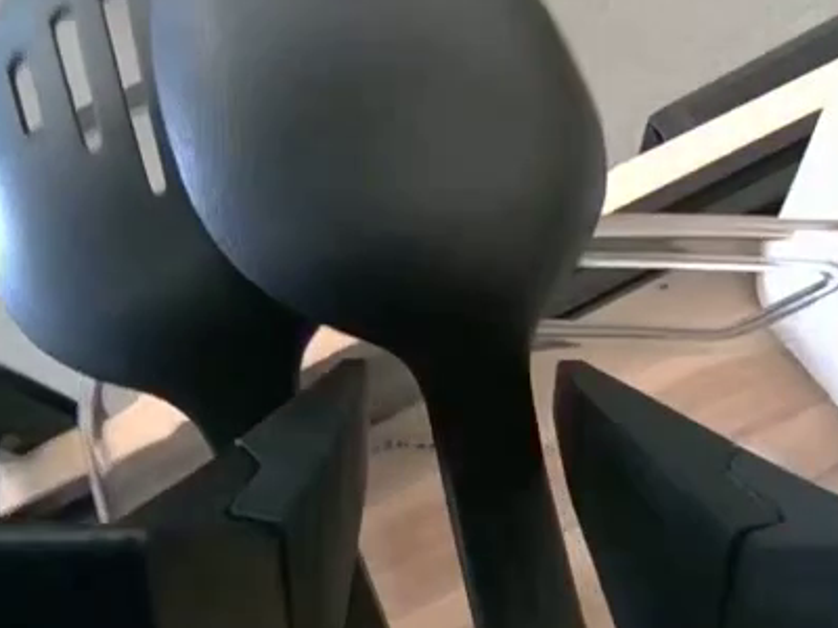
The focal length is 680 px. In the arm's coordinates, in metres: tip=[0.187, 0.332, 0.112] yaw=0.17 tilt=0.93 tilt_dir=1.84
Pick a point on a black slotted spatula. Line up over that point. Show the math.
Black slotted spatula: at (72, 202)
Spot straight below the gripper: (464, 388)
Offset right in the image ≈ -0.061 m
Offset up in the image ≈ 0.026 m
Image right, in the arm's axes = (cos(yaw), sin(yaw)) = (cos(0.17), sin(0.17)) = (0.986, 0.169)
Image up, in the arm's axes = (-sin(yaw), cos(yaw)) = (-0.169, 0.986)
Move = offset right * image right + offset up * image up = -0.061 * (0.986, 0.169) + 0.026 * (-0.169, 0.986) = (-0.065, 0.015) m
New position = tip + move = (0.187, 0.332) + (-0.065, 0.015) = (0.122, 0.347) m
Distance to move = sqrt((-0.065)^2 + 0.015^2) = 0.067 m
Lined up already (within 0.02 m)? 0.067 >= 0.02, so no
